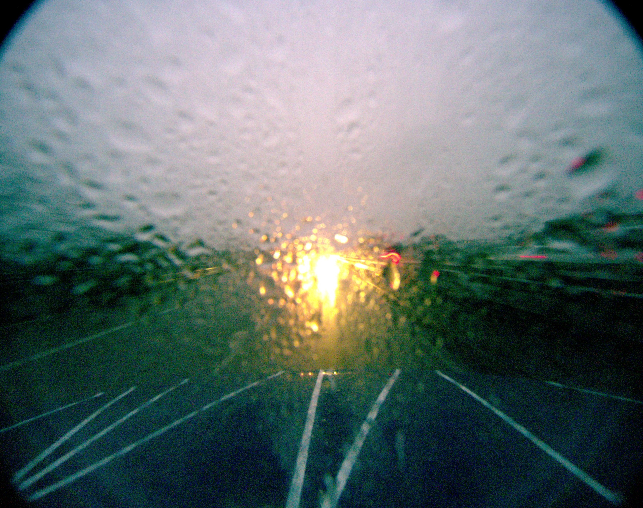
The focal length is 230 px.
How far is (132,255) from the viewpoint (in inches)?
755

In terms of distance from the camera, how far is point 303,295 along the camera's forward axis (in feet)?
30.6

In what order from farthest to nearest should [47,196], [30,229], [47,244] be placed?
[47,244]
[30,229]
[47,196]

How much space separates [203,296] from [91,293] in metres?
3.74

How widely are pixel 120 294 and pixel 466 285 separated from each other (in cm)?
1281

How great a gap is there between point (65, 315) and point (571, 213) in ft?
211

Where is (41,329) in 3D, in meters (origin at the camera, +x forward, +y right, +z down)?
(5.79, -7.21, 1.87)

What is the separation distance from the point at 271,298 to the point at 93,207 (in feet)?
54.3

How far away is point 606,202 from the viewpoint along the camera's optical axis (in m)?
28.3

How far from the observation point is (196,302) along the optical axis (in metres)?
8.59

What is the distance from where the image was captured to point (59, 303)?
24.2 feet

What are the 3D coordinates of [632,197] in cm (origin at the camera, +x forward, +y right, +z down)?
(2695, 3696, -698)

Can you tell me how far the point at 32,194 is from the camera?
532 inches

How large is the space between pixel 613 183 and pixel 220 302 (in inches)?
1746

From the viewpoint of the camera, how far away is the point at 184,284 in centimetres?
1426

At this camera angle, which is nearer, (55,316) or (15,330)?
(15,330)

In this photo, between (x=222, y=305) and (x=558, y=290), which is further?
(x=222, y=305)

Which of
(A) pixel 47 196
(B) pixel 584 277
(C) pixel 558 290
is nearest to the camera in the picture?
(B) pixel 584 277

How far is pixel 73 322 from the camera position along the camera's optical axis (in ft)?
21.0

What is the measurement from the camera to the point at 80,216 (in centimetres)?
1649

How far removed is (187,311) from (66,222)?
18607 millimetres

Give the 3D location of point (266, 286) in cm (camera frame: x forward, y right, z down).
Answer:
(1247, -313, 164)

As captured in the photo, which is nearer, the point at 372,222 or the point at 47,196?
the point at 372,222
